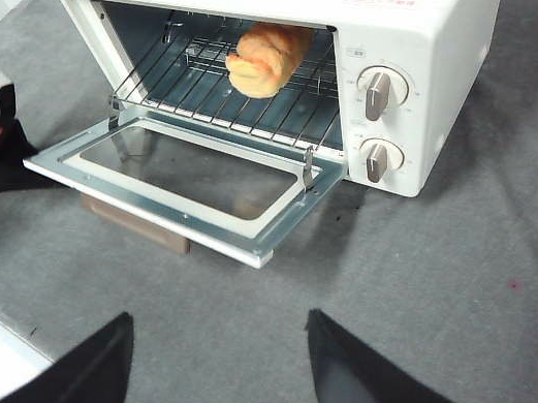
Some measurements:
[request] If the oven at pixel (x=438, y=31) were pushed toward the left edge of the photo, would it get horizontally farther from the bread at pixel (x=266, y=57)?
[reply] no
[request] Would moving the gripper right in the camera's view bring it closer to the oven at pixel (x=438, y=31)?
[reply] yes
